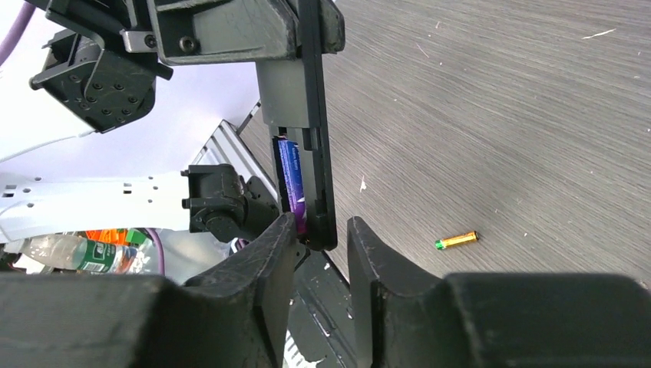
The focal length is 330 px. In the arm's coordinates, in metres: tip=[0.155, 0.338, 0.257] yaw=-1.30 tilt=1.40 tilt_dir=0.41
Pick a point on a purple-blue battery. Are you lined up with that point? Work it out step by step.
Purple-blue battery: at (288, 147)
Spot straight below the gripper: (320, 222)
Error right in the image ≈ 0.001 m
Error up in the image ≈ 0.027 m
Image right, in the arm's axes = (cos(yaw), sin(yaw)) = (cos(-1.30), sin(-1.30)) = (0.267, -0.964)
Image up, in the arm's axes = (-sin(yaw), cos(yaw)) = (0.964, 0.267)
Move = error right × image right + error up × image up = 0.001 × (0.267, -0.964) + 0.027 × (0.964, 0.267) = (0.026, 0.006) m
Target = tip + move = (0.155, 0.338) + (0.026, 0.006) = (0.181, 0.344) m
Distance to move = √(0.026² + 0.006²) = 0.027 m
Lined up (within 0.02 m)? 0.027 ≥ 0.02, so no
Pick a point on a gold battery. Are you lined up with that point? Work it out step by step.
Gold battery: at (468, 238)
Spot straight below the gripper: (320, 222)
Error right in the image ≈ 0.005 m
Error up in the image ≈ 0.052 m (as if seen from straight overhead; perspective puts the point's pixel below the landing spot)
Image right, in the arm's axes = (cos(yaw), sin(yaw)) = (cos(-1.30), sin(-1.30)) = (0.267, -0.964)
Image up, in the arm's axes = (-sin(yaw), cos(yaw)) = (0.964, 0.267)
Move = error right × image right + error up × image up = 0.005 × (0.267, -0.964) + 0.052 × (0.964, 0.267) = (0.051, 0.009) m
Target = tip + move = (0.155, 0.338) + (0.051, 0.009) = (0.206, 0.347) m
Distance to move = √(0.051² + 0.009²) = 0.052 m
Lined up (within 0.02 m)? 0.052 ≥ 0.02, so no
